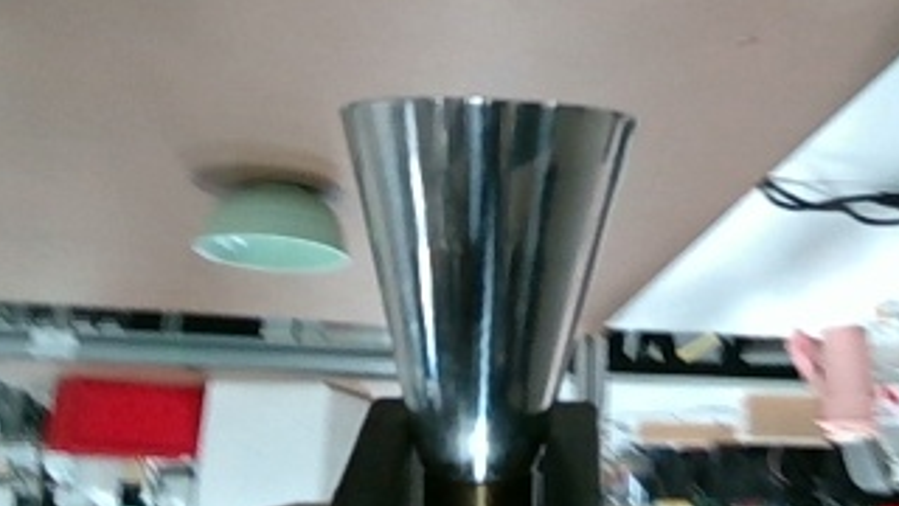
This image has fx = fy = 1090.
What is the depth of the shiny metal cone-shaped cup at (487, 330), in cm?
13.7
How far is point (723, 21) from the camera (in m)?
0.63
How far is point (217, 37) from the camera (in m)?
0.67
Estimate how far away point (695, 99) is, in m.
0.75
